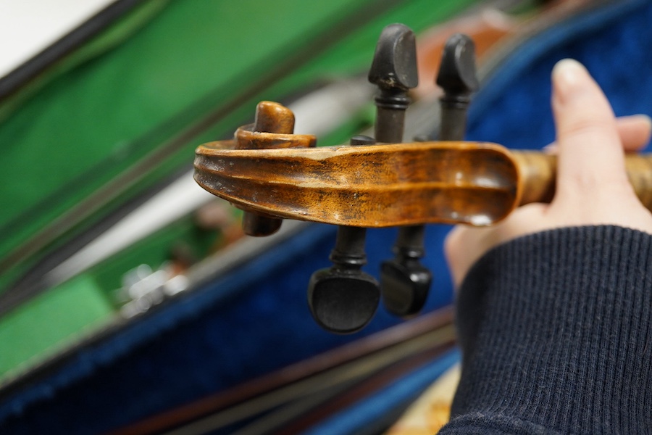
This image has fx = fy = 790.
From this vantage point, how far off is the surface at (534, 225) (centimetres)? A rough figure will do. Roughly 27 cm from the viewpoint.
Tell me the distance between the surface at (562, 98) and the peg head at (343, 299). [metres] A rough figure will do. My estimate is 0.12 m.
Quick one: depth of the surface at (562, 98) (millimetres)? About 296 mm from the camera.
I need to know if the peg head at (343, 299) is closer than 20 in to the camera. Yes
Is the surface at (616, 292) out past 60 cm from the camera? No
